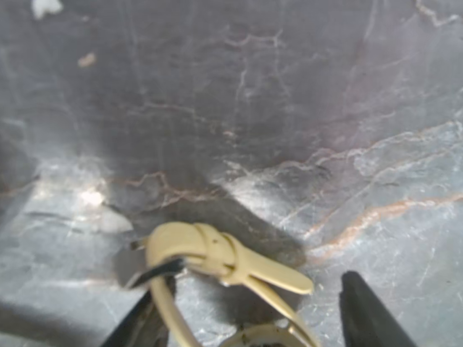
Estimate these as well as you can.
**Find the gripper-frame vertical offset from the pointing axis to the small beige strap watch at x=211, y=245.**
Up: 2.5 centimeters.

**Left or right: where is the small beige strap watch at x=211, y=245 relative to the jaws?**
Left.

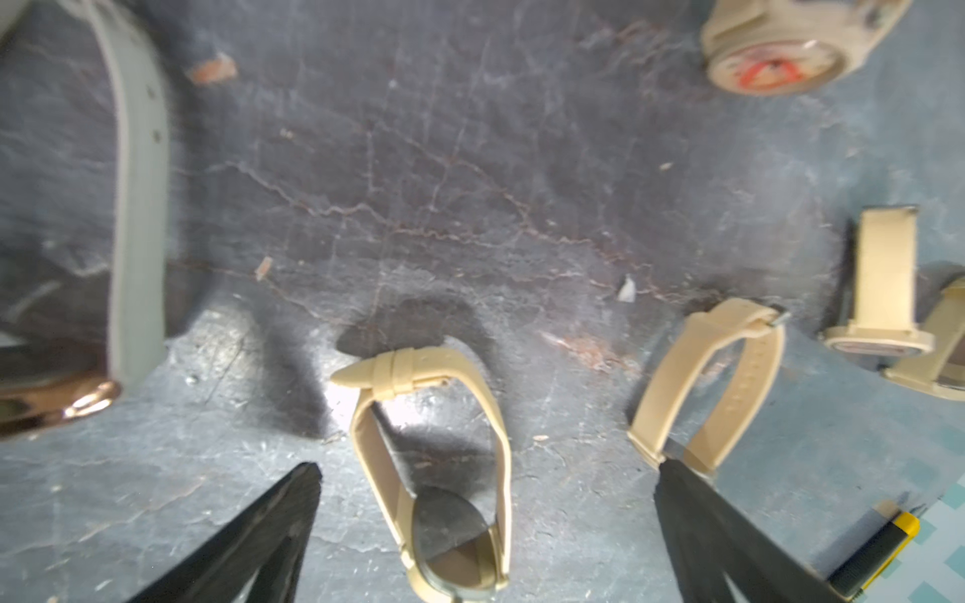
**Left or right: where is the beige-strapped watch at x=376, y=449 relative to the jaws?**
Left.

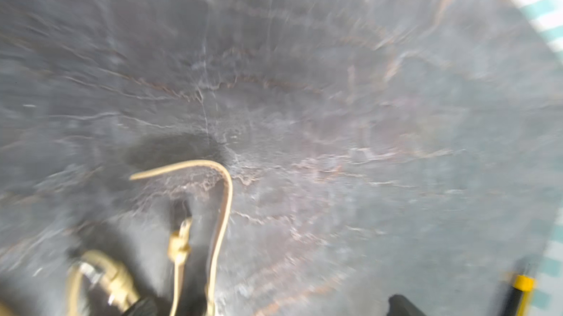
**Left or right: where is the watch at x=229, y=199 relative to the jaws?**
Left.

